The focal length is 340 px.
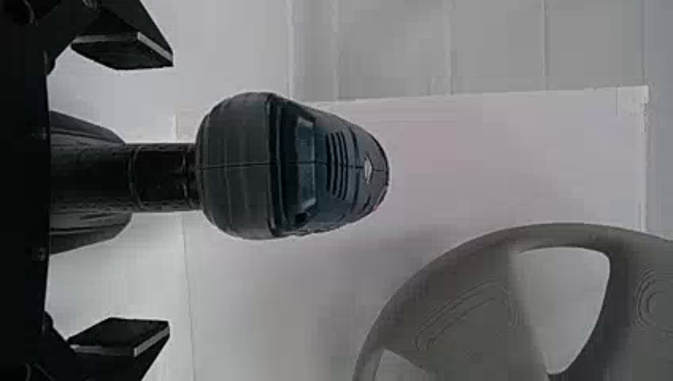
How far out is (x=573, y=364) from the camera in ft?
0.746

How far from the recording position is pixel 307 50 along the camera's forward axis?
886mm

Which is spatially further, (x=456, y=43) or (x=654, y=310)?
(x=456, y=43)

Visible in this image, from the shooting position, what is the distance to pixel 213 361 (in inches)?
12.43

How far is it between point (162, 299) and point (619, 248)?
1.093 ft

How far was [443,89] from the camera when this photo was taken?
0.874 meters

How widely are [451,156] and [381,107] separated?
2.89 inches

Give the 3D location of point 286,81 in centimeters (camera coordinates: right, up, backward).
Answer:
(-11.7, 26.5, -81.6)

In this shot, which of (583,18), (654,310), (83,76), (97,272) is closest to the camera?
(654,310)

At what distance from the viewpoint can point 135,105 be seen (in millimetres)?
255

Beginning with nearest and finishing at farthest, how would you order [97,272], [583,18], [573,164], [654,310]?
[654,310] → [97,272] → [573,164] → [583,18]

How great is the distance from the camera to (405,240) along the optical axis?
0.301 meters

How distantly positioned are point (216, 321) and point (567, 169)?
338mm

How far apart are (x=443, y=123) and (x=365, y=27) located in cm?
69.1

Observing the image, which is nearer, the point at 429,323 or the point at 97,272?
the point at 429,323

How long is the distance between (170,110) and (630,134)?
0.394 metres

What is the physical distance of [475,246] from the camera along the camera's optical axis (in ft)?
0.726

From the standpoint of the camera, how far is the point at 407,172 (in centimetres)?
29.8

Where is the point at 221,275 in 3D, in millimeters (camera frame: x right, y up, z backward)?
(-105, -76, -313)

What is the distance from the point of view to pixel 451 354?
21.2cm

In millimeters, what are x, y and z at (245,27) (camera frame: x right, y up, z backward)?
(-138, 251, -519)

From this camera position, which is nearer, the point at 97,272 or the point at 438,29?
the point at 97,272

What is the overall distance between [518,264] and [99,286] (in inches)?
11.07
